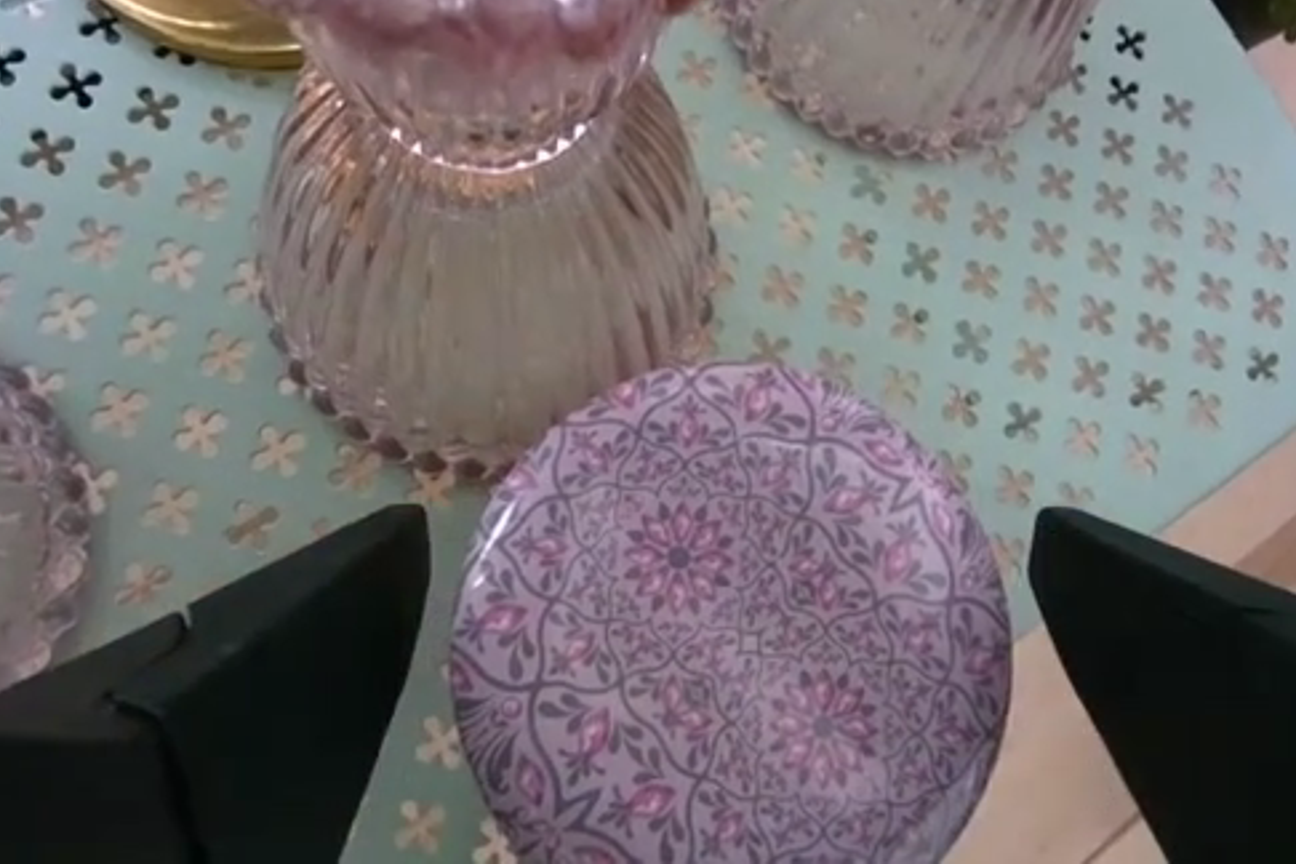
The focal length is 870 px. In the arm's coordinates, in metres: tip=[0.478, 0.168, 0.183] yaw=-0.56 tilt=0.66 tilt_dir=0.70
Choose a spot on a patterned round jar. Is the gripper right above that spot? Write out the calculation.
Patterned round jar: pixel (732, 652)
Spot straight below the gripper: (737, 542)
Gap right in the image ≈ -0.007 m
Gap up in the image ≈ -0.013 m
Image right, in the arm's axes = (cos(yaw), sin(yaw)) = (cos(-0.56), sin(-0.56)) = (0.847, -0.531)
Image up, in the arm's axes = (-sin(yaw), cos(yaw)) = (0.531, 0.847)
Move = gap right × image right + gap up × image up = -0.007 × (0.847, -0.531) + (-0.013) × (0.531, 0.847) = (-0.013, -0.007) m
Target = tip + move = (0.478, 0.168) + (-0.013, -0.007) = (0.465, 0.161) m
Length of the move = √((-0.013)² + (-0.007)²) = 0.015 m
Lined up (within 0.02 m)? 0.015 < 0.02, so yes
